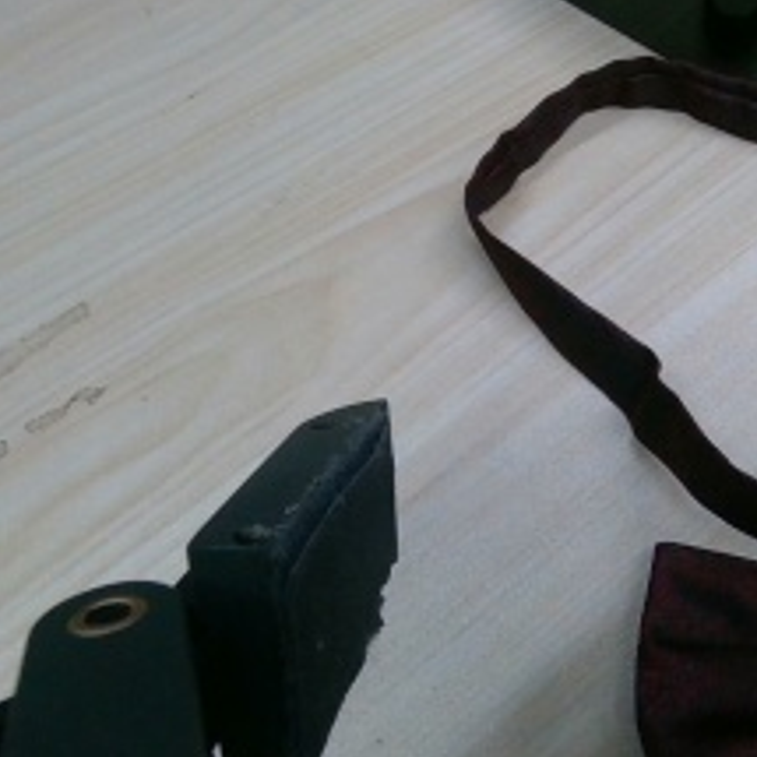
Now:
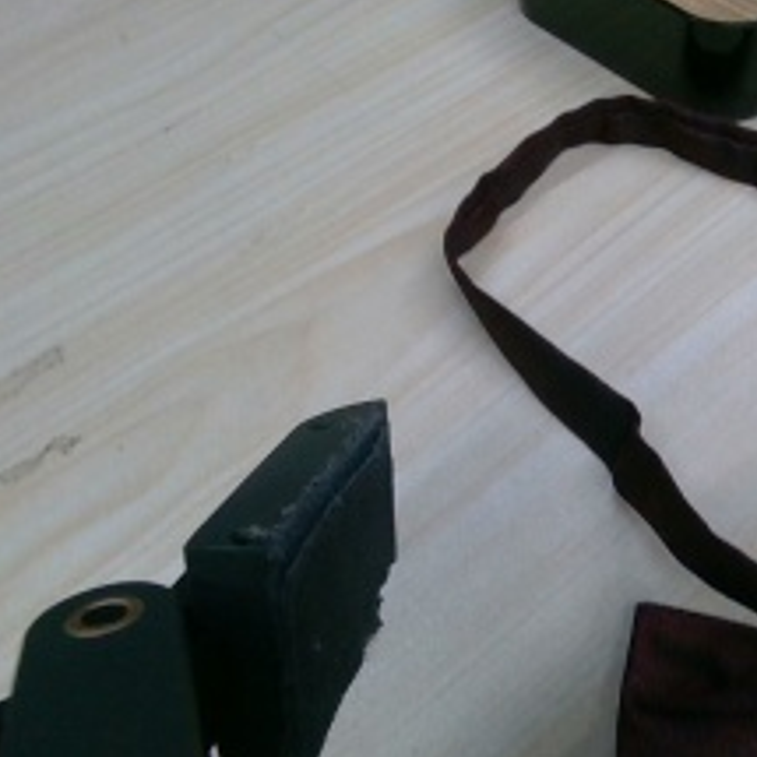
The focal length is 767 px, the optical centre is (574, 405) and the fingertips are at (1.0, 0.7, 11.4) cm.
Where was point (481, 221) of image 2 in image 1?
[501, 179]
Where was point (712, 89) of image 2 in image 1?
[731, 53]
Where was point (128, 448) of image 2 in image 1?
[152, 399]
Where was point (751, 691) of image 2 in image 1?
out of view
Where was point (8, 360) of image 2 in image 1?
[35, 316]
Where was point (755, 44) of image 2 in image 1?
out of view
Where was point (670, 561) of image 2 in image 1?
[691, 503]
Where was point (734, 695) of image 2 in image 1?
[754, 631]
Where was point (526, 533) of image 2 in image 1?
[544, 480]
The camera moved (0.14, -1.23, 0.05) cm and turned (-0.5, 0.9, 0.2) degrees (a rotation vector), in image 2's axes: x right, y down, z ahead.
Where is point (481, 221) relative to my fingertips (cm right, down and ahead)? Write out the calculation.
Match in image 1: (501, 179)
Lens distortion: small
With the camera's turn undone = (501, 179) rotated by (0.5, -0.9, -0.2) degrees = (488, 172)
Disparity in y = 172 - 221 = -49 px
Pixels from centre = 172 - 405 = -233 px
Depth = (focal length * move down - pixels from centre * move ahead) / disparity = (767 * (-1.23) - (-233) * 0.05) / (-49) = (-943.41 - (-11.65)) / (-49) = -931.76 / (-49) = 19.0 cm
Right of the camera = (x - centre x) * depth / focal length = (481 - 574) * 19.0 / 767 = -2.3 cm
Down from the camera = (y - centre y) * depth / focal length = (221 - 405) * 19.0 / 767 = -4.6 cm
Offset = (right, down, depth) - fingertips = (-2.3, -4.6, 19.0) - (1.0, 0.7, 11.4) = (-3.3, -5.3, 7.6) cm
Between the fingers? no
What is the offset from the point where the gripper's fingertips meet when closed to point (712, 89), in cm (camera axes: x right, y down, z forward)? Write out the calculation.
Match in image 1: (731, 53)
Lens distortion: small
With the camera's turn undone = (731, 53) rotated by (0.5, -0.9, -0.2) degrees = (718, 45)
Disparity in y = 45 - 89 = -44 px
Pixels from centre = 45 - 405 = -360 px
Depth = (focal length * move down - pixels from centre * move ahead) / disparity = (767 * (-1.23) - (-360) * 0.05) / (-44) = (-943.41 - (-18)) / (-44) = -925.41 / (-44) = 21.0 cm
Right of the camera = (x - centre x) * depth / focal length = (712 - 574) * 21.0 / 767 = 3.8 cm
Down from the camera = (y - centre y) * depth / focal length = (89 - 405) * 21.0 / 767 = -8.7 cm
Offset = (right, down, depth) - fingertips = (3.8, -8.7, 21.0) - (1.0, 0.7, 11.4) = (2.8, -9.4, 9.6) cm
Between the fingers? no
